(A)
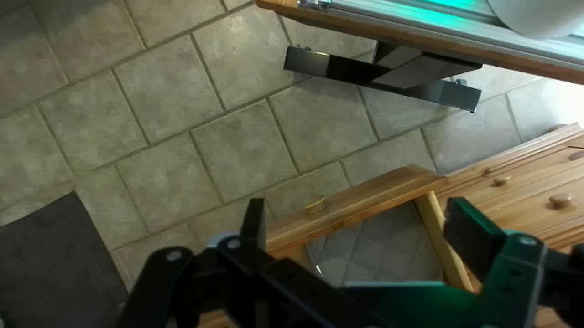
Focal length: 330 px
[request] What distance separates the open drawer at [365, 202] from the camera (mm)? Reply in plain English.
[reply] It's 492 mm away.
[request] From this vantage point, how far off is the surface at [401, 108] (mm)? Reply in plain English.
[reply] 1169 mm or so.
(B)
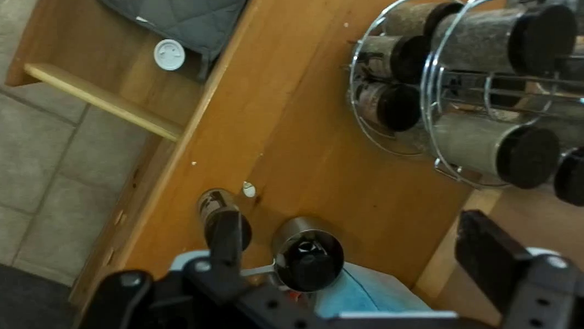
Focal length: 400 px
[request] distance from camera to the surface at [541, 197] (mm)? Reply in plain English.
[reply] That's 529 mm.
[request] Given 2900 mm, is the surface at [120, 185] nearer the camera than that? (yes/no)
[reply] Yes
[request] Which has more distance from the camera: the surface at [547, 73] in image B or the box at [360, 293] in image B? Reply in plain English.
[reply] The box at [360, 293] in image B, by depth.
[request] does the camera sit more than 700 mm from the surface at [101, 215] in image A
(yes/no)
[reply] Yes
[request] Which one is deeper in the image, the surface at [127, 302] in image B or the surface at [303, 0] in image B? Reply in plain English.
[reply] The surface at [303, 0] in image B, it's more distant.
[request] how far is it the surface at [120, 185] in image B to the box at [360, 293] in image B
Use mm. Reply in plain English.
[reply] Roughly 1006 mm in a straight line.
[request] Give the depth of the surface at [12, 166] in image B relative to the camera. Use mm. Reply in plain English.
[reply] Looks like 1144 mm.
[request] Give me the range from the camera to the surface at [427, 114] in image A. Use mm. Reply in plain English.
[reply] Approximately 1170 mm.
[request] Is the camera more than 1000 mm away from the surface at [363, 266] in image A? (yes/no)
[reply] No
